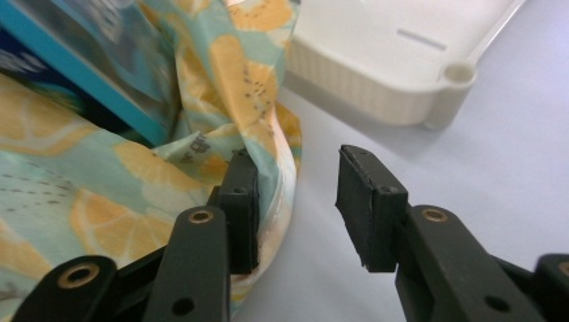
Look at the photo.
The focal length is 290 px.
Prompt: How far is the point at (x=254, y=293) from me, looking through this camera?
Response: I'd estimate 14.8 cm.

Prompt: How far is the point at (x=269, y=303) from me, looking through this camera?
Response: I'd estimate 14.5 cm.

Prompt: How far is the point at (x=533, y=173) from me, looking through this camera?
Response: I'd estimate 14.4 cm.

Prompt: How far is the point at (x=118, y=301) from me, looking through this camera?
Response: I'd estimate 5.8 cm.

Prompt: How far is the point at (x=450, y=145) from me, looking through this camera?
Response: I'd estimate 16.1 cm.

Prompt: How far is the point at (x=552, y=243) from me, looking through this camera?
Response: I'd estimate 12.8 cm.

